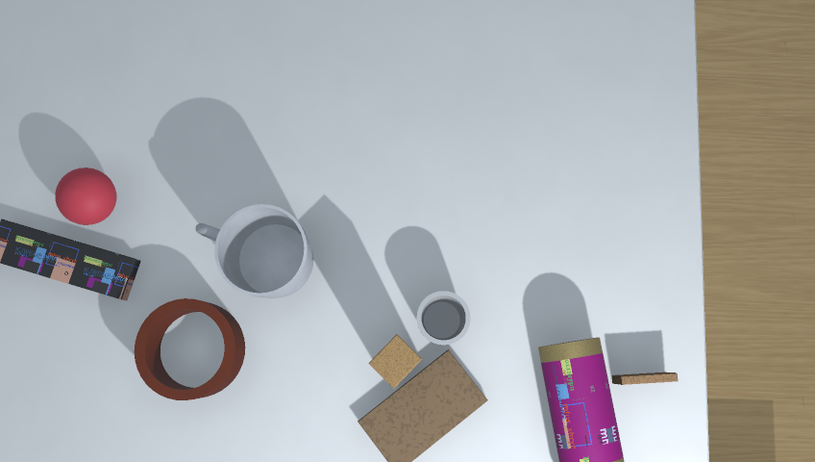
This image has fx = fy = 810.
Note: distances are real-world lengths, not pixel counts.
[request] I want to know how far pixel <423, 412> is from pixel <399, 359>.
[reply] approx. 11.0 cm
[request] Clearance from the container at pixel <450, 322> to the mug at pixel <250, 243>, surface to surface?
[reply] approx. 11.3 cm
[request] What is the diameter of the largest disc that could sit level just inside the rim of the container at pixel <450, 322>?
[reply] approx. 4.2 cm
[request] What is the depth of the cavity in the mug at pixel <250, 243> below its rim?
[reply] approx. 7.7 cm
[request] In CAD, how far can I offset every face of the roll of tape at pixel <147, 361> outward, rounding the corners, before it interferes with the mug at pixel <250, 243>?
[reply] approx. 2.9 cm
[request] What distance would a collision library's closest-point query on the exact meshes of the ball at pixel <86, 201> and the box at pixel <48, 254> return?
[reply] approx. 1.8 cm
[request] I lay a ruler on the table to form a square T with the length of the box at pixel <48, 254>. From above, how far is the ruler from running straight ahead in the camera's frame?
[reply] approx. 16°
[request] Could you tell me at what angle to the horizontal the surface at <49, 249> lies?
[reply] approx. 0°
